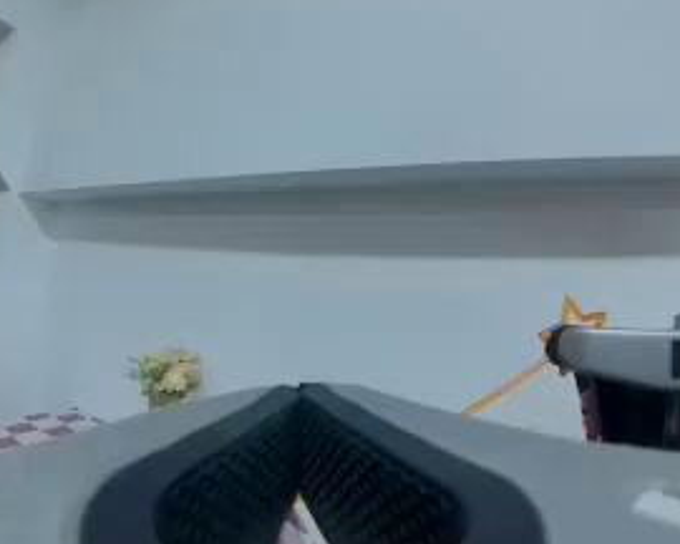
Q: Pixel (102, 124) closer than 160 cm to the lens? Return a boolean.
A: True
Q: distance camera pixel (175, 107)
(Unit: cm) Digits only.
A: 87.3
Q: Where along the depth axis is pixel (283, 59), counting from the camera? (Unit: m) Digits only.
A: 0.780
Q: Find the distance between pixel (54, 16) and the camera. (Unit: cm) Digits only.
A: 112.0
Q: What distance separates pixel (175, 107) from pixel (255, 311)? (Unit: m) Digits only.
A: 0.575
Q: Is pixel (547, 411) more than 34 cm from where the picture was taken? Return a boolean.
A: True
